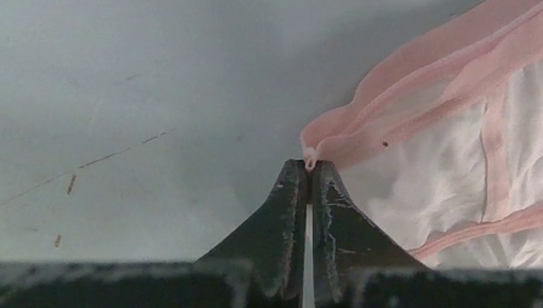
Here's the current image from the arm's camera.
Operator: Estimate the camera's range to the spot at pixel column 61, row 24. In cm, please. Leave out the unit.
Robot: 12.1
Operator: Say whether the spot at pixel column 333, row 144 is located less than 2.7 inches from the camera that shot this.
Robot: No.
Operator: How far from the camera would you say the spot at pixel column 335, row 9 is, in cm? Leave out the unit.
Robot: 14.0
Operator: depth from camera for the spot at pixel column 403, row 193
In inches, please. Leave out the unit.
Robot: 7.0
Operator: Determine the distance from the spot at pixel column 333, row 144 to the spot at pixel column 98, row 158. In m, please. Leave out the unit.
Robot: 0.067
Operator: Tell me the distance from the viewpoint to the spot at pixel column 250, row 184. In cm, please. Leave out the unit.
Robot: 16.5
